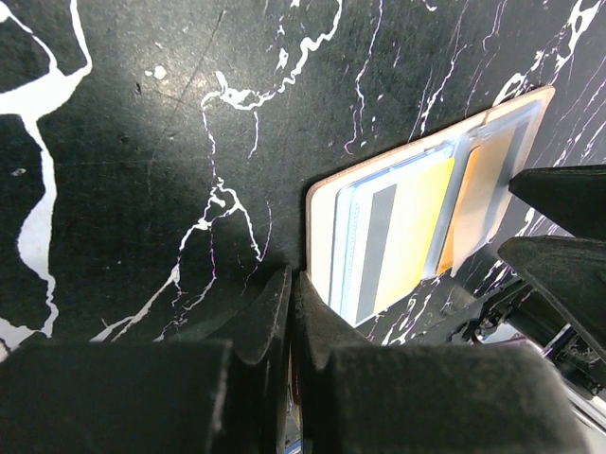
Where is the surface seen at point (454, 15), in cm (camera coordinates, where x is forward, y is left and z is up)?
(12.3, -5.3, 7.2)

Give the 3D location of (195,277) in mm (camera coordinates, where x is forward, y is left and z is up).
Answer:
(121, 33, -16)

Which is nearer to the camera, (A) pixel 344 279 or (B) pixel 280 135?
(B) pixel 280 135

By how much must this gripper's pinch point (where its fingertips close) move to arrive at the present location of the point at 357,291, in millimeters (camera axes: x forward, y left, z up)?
(37, -32, -12)

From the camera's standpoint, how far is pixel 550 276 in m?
0.160

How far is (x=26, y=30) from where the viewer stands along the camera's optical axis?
63mm

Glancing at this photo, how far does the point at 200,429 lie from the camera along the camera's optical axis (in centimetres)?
3.1

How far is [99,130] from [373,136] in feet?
0.293

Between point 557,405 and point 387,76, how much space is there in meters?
0.111

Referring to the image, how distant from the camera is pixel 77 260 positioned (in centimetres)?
9.3

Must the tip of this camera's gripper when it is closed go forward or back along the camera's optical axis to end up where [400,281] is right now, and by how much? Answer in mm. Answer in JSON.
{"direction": "forward", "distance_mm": 63}

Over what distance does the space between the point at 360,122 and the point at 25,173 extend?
0.095m

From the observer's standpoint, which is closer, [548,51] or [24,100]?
[24,100]

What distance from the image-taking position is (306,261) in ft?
0.503

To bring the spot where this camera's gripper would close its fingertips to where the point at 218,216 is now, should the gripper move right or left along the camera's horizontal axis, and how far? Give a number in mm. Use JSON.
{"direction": "left", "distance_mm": 22}

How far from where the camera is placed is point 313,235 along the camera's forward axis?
14.0 cm

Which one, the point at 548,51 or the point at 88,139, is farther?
the point at 548,51

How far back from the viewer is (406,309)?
26.3cm

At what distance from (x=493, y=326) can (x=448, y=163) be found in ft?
1.144

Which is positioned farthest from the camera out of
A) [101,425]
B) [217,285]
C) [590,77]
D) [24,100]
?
[590,77]

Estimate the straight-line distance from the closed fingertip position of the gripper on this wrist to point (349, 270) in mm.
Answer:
33

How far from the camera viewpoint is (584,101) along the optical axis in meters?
0.239

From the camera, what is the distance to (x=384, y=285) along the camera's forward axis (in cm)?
20.2

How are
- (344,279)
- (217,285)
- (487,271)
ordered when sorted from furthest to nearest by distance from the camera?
1. (487,271)
2. (344,279)
3. (217,285)

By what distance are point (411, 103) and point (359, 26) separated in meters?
0.042

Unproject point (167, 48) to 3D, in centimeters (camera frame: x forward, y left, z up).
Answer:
(7.8, 2.7, 3.8)

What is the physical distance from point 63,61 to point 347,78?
0.244ft
